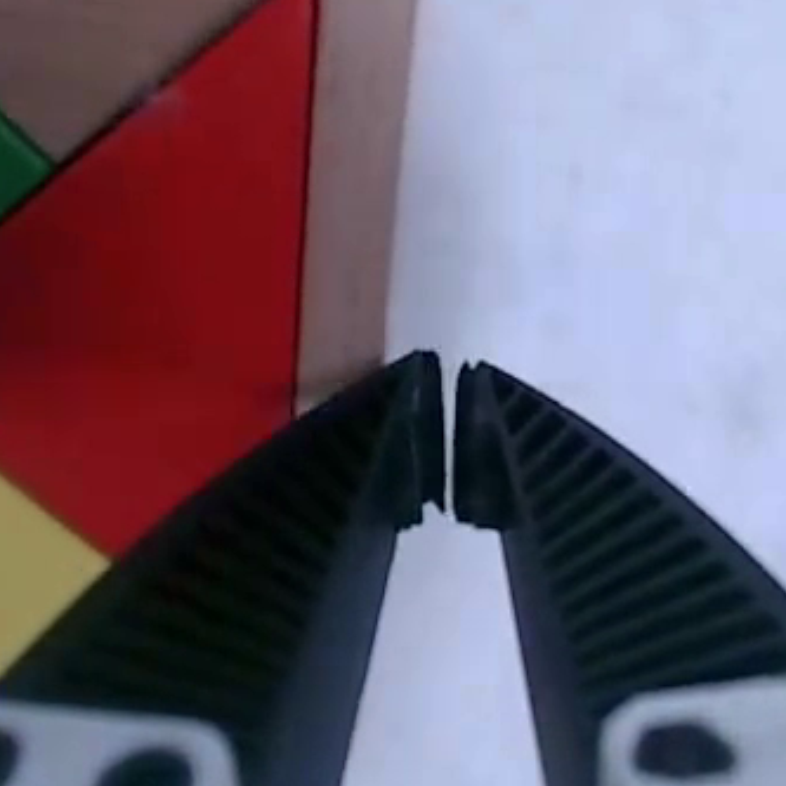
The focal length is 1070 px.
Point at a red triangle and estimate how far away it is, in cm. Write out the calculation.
Position in the image: (102, 350)
Endpoints: (81, 157), (289, 405)
Size in pixels = √((289 − 81)² + (405 − 157)²) = 324 px
Real size ≈ 4.2 cm
Distance = focal length × real size / size in pixels = 1070 × 4.2 / 324 = 13.9 cm
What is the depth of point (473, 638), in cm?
17.7
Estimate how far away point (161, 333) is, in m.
0.143
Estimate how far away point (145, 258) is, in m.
0.139
